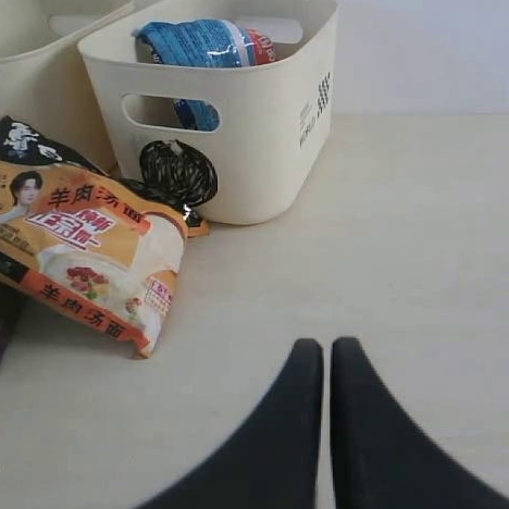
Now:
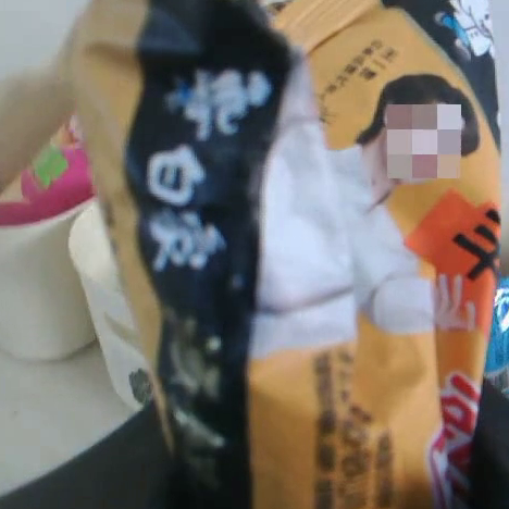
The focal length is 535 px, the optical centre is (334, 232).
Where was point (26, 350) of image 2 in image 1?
out of view
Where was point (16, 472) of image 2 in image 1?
out of view
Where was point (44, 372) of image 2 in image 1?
out of view
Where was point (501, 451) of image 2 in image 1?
out of view
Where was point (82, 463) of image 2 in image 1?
out of view
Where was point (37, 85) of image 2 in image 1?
out of view
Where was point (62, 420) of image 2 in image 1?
out of view
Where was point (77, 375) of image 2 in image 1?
out of view
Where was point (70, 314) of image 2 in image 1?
out of view
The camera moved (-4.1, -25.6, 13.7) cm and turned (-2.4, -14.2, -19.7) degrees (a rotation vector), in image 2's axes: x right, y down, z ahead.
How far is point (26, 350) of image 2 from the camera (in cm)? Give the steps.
In image 1: out of view, so can't triangulate
Depth by eye: about 40.5 cm
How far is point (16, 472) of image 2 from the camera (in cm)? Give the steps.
In image 1: out of view, so can't triangulate
Depth by eye: about 36.0 cm
